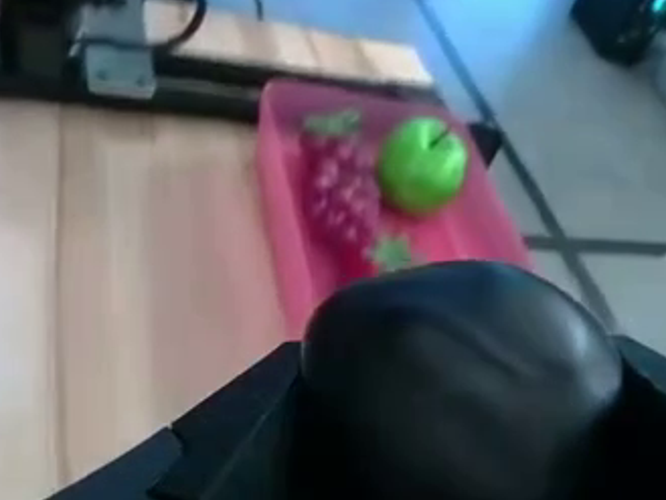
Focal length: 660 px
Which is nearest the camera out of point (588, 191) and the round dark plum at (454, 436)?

round dark plum at (454, 436)

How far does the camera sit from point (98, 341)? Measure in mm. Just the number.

418

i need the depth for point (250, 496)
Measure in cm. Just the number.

7

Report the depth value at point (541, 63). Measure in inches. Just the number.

117

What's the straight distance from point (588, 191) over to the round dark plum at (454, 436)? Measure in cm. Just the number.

247

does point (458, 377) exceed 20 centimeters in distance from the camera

no

